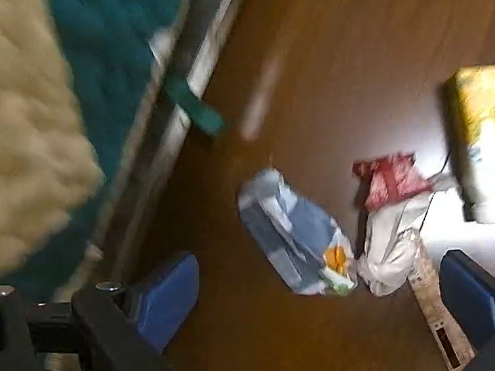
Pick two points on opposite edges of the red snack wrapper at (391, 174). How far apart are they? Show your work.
Physical span ≈ 3.9 cm
Opposite edges: (385, 156), (400, 201)
Apparent span = √((400 − 385)² + (201 − 156)²) = 47 px
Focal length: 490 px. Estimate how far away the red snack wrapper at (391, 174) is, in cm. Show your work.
Depth = focal length × physical span ÷ apparent span = 490 × 3.9 ÷ 47 = 40.7 cm
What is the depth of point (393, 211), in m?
0.391
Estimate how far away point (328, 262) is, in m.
0.399
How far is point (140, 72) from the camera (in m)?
0.223
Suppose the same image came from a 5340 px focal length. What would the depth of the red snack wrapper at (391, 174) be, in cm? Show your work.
Depth = focal length × physical span ÷ apparent span = 5340 × 3.9 ÷ 47 = 443.1 cm
